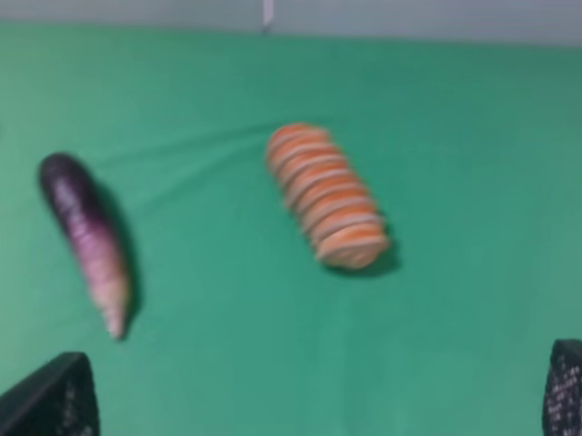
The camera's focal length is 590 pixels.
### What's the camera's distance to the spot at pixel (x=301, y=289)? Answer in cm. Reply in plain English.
That's 47.6 centimetres.

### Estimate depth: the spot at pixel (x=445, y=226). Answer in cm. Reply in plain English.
Roughly 52.1 centimetres from the viewpoint.

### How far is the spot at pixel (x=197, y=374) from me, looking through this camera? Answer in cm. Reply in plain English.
42.7 centimetres from the camera.

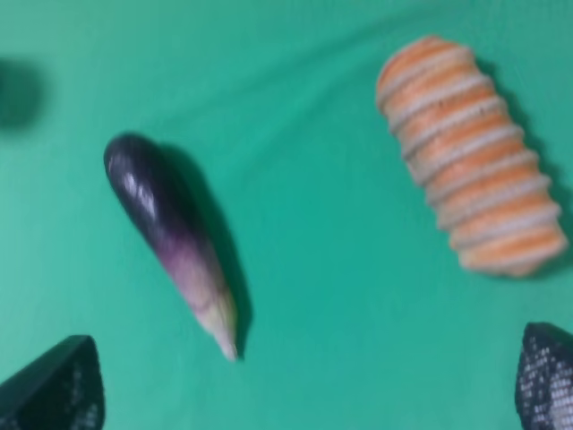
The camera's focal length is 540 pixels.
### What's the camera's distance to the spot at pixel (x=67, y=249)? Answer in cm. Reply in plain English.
That's 44.0 centimetres.

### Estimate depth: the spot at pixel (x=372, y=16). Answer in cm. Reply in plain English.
Roughly 39.9 centimetres from the viewpoint.

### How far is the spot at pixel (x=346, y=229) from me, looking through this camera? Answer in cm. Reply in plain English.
38.3 centimetres from the camera.

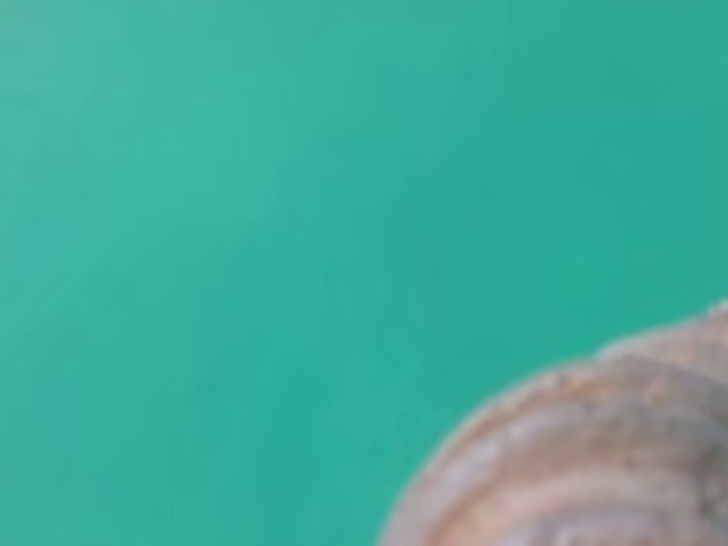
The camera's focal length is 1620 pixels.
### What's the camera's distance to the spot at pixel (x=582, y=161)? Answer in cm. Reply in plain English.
That's 54.4 centimetres.

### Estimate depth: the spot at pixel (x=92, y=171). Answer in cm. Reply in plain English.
Roughly 68.7 centimetres from the viewpoint.

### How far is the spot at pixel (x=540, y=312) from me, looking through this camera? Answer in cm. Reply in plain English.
51.8 centimetres from the camera.

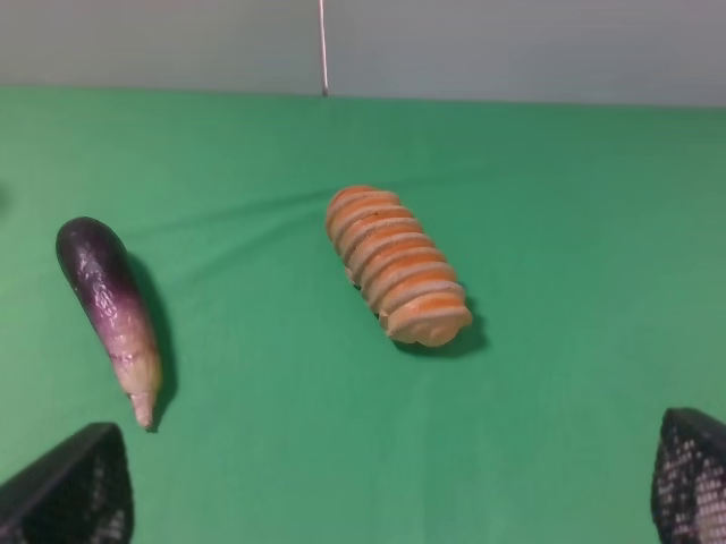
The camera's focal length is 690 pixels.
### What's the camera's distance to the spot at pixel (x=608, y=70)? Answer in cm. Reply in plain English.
That's 67.9 centimetres.

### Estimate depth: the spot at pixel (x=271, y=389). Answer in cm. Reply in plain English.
Roughly 45.2 centimetres from the viewpoint.

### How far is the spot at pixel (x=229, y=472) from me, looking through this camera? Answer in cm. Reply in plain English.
41.0 centimetres from the camera.

